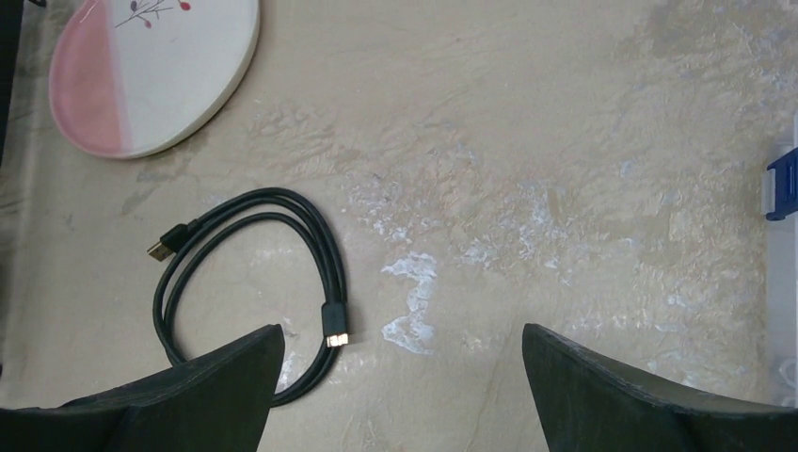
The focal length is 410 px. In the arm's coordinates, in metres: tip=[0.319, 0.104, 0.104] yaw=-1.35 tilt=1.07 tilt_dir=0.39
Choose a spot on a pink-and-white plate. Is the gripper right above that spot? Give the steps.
Pink-and-white plate: at (153, 56)
Going straight down, the gripper lands at: (447, 342)
Gap right in the picture ≈ -0.239 m
Gap up in the picture ≈ 0.237 m
Picture right, in the arm's axes = (cos(yaw), sin(yaw)) = (cos(-1.35), sin(-1.35)) = (0.219, -0.976)
Picture up, in the arm's axes = (-sin(yaw), cos(yaw)) = (0.976, 0.219)
Move = gap right * picture right + gap up * picture up = -0.239 * (0.219, -0.976) + 0.237 * (0.976, 0.219) = (0.179, 0.285) m
Goal = tip + move = (0.319, 0.104) + (0.179, 0.285) = (0.498, 0.389) m
Distance to move = sqrt(0.179^2 + 0.285^2) = 0.337 m
Lined up (within 0.02 m)? 0.337 >= 0.02, so no
